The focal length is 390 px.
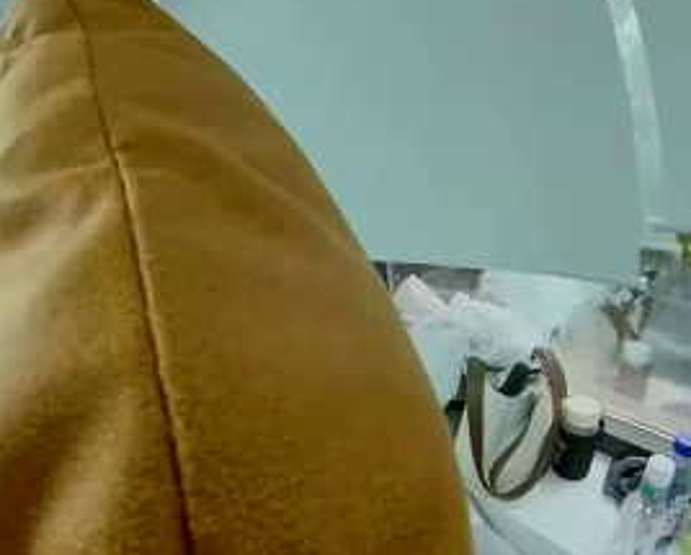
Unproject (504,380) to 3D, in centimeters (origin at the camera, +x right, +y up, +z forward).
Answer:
(28.0, -16.5, 68.2)

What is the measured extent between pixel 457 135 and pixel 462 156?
0.043 meters

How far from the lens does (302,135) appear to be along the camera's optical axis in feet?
4.090

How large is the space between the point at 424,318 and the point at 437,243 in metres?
0.181

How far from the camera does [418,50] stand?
859 millimetres

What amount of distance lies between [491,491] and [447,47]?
0.856 metres

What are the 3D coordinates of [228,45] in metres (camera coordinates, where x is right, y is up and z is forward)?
(-0.380, 0.897, 1.403)

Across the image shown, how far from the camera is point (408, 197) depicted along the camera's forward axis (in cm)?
100.4

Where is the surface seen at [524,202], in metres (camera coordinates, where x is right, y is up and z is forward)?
(0.342, 0.148, 0.785)

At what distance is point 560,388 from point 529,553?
0.316 meters

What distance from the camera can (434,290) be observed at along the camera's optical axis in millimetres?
1072

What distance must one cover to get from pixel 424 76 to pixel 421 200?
10.65 inches

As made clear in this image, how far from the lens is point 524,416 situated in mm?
666

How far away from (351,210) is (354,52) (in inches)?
16.28

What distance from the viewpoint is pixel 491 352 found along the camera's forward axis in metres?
0.751

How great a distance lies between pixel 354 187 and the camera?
3.725ft

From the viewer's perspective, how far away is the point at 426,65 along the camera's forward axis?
0.857 meters

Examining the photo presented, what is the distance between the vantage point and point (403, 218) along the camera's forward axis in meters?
1.031
